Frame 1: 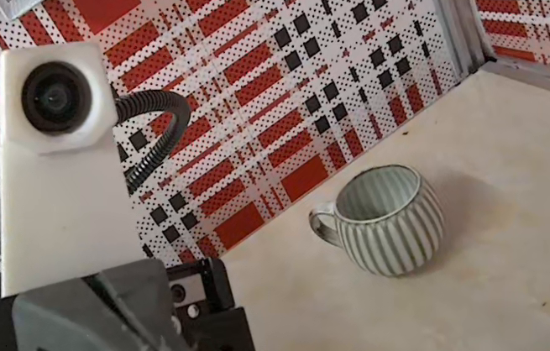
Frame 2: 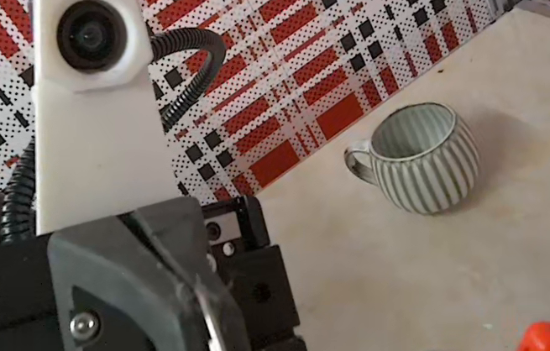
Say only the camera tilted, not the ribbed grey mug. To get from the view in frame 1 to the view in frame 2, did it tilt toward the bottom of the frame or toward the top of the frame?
toward the bottom of the frame
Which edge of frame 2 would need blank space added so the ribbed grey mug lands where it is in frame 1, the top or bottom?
top
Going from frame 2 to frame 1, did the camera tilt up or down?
up
